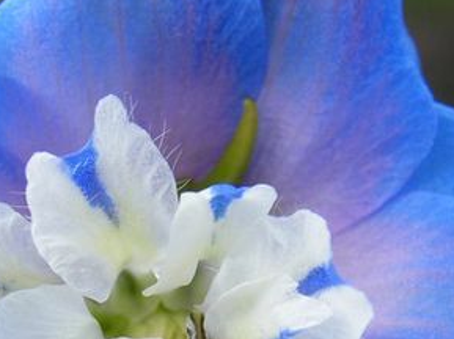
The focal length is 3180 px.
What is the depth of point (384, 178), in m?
0.196
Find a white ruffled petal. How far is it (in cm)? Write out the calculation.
Pixel: (134, 182)
Opposite edges: (109, 96), (151, 270)
Span in pixels = sqrt((151 - 109)**2 + (270 - 96)**2) = 179 px
True span ~ 1.1 cm
Distance = focal length * true span / span in pixels = 3180 * 1.1 / 179 = 19.5 cm
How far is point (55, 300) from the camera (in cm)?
18.7
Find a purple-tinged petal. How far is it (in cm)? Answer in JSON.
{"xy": [332, 41], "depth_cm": 19.8}
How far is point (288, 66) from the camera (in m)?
0.199
